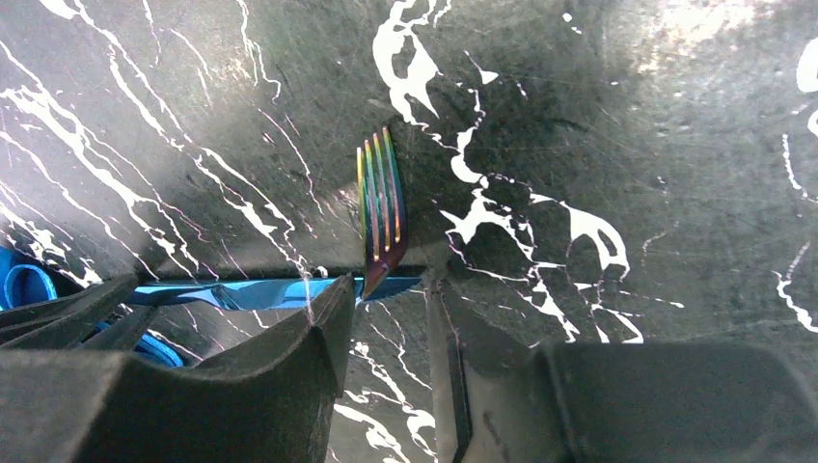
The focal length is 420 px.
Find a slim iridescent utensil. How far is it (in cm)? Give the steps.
Pixel: (384, 229)
Edge pixels: (360, 213), (405, 212)
Apparent size = sqrt((405 - 360)^2 + (213 - 212)^2) = 45 px
Real size ≈ 1.5 cm
Depth = focal length * real size / apparent size = 420 * 1.5 / 45 = 14.0 cm
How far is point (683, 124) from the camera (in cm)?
10.0
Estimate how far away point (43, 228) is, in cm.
22.9
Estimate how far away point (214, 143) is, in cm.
15.1
